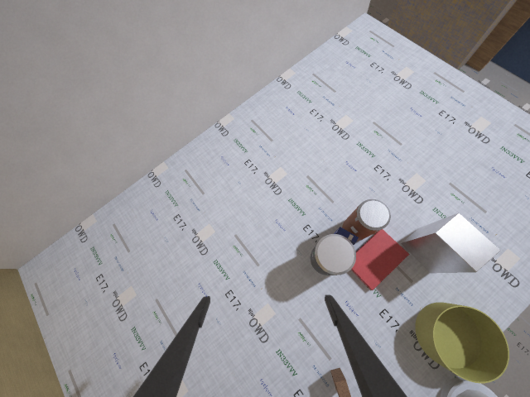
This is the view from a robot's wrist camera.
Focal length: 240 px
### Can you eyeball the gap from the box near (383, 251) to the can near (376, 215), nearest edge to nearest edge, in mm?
8

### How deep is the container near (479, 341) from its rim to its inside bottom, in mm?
54

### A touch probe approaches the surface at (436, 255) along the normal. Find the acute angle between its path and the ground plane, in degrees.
0

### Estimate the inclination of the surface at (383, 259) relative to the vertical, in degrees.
90

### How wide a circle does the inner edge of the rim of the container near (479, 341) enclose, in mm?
105

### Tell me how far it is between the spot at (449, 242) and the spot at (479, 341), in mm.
216

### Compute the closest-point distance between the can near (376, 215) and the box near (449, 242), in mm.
68

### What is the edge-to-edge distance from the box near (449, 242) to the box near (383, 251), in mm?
8

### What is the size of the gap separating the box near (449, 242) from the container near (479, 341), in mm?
52

